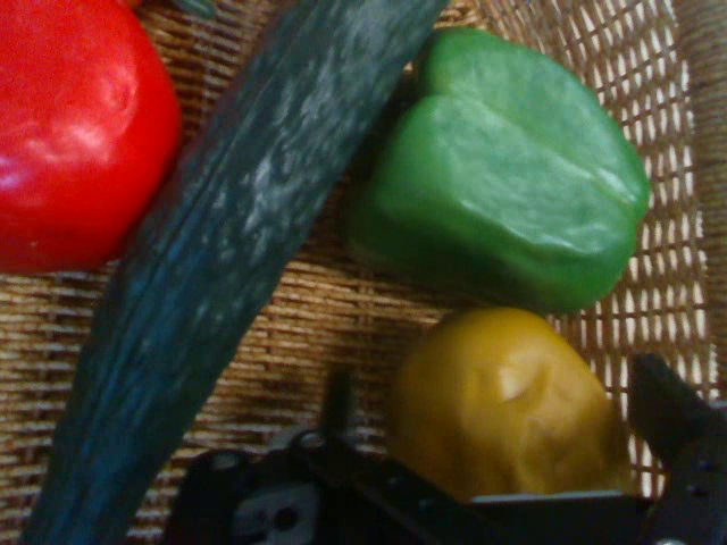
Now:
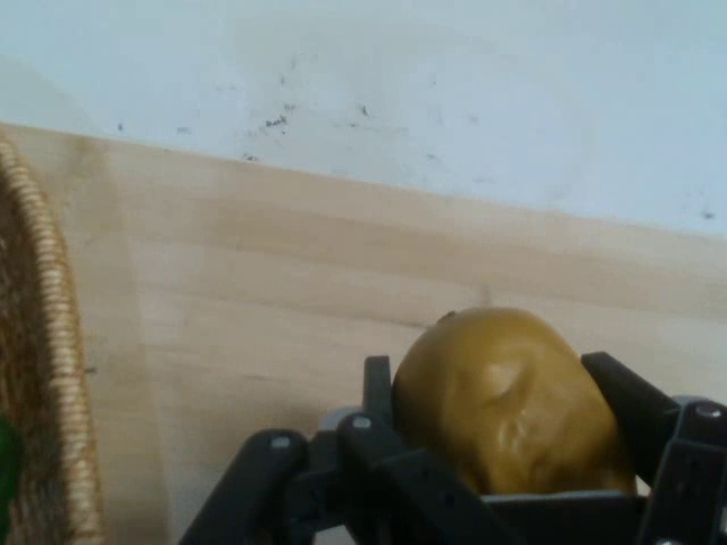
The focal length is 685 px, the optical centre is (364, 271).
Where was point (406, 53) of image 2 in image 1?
out of view
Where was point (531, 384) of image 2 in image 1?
moved
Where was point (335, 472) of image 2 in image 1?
moved
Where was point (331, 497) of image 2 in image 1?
moved
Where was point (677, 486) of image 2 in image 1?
on the gripper
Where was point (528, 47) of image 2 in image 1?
out of view
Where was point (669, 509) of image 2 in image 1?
on the gripper
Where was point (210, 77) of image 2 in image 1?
out of view
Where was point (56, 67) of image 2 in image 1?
out of view
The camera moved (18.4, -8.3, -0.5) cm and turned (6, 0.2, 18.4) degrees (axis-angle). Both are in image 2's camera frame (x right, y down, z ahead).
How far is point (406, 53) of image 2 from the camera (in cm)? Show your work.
In image 1: out of view, so can't triangulate
Depth by eye ≈ 37.3 cm
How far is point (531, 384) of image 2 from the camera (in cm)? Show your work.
In image 1: it moved, so can't triangulate
Depth by eye ≈ 14.9 cm
